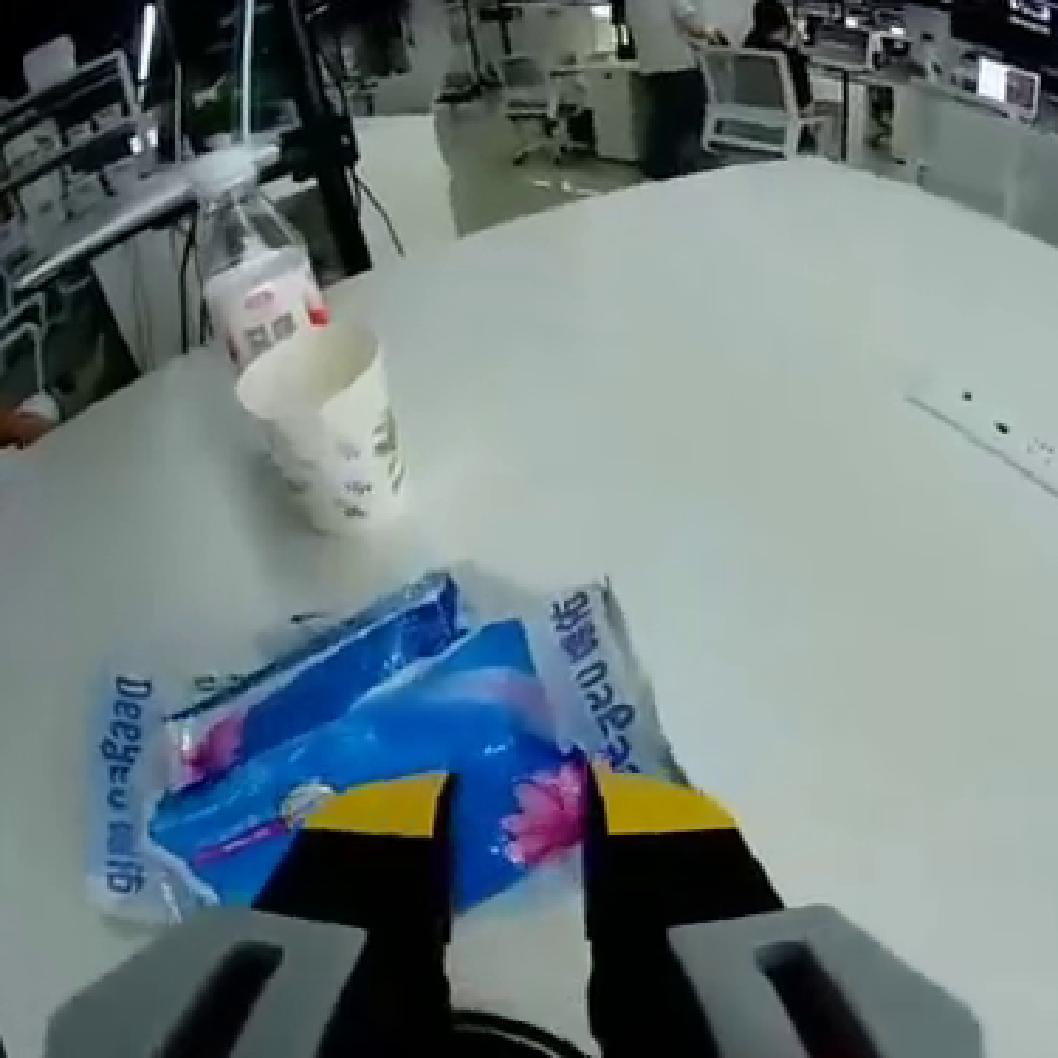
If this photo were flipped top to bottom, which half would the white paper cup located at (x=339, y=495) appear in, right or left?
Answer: left
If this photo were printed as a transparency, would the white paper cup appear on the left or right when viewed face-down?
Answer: right
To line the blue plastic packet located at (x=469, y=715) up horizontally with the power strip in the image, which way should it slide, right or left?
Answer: right
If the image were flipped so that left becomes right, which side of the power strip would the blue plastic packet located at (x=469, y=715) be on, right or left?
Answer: right
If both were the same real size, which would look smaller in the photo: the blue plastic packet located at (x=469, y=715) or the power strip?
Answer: the power strip
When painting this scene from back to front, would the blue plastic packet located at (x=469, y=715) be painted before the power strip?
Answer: no
